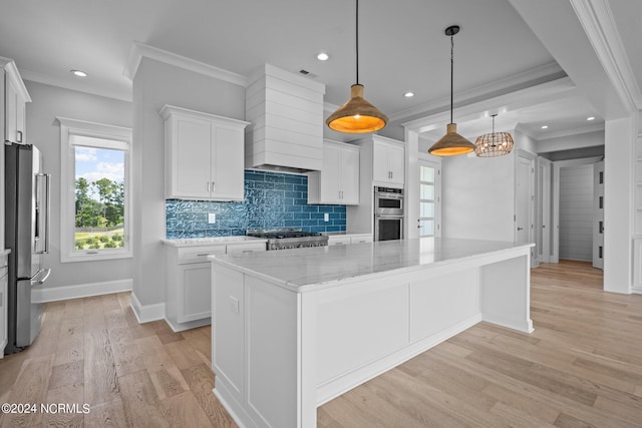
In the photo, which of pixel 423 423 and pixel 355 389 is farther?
pixel 355 389

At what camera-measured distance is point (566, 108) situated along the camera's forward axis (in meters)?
5.34

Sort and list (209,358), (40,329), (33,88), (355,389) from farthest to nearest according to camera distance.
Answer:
(33,88) → (40,329) → (209,358) → (355,389)

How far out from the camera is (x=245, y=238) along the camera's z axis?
366cm

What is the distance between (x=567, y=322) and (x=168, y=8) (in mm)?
4911

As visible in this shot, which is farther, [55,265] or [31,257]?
[55,265]

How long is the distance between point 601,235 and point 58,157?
969 cm

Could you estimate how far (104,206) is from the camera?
15.0 feet

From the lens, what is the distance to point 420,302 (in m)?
2.61

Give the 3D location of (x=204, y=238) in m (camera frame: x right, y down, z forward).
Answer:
(-1.36, 0.28, 3.70)

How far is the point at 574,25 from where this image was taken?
7.35ft

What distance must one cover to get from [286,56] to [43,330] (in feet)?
12.2

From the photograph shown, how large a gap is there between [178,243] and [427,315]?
242 centimetres

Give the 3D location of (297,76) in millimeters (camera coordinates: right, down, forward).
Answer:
(-296, -1724, 3980)

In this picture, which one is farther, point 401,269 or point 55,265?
point 55,265

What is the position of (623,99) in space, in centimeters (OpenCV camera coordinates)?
(361, -137, 379)

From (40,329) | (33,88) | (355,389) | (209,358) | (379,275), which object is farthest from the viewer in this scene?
(33,88)

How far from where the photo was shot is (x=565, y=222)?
811cm

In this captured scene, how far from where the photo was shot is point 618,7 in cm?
251

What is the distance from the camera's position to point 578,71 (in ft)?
9.92

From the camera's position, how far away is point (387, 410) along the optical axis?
186 cm

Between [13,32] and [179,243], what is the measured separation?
258 centimetres

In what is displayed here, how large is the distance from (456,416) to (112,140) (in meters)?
5.12
